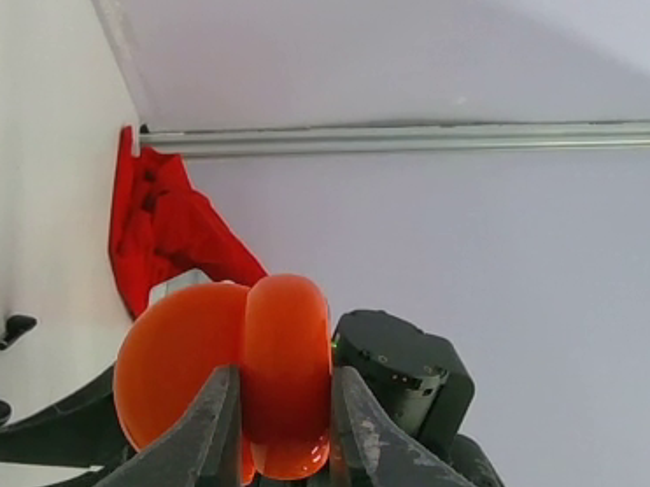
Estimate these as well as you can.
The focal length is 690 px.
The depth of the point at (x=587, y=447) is 93.9 centimeters.
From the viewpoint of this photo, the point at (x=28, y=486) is 42.5 centimeters away.
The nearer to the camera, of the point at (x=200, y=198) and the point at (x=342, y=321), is the point at (x=342, y=321).
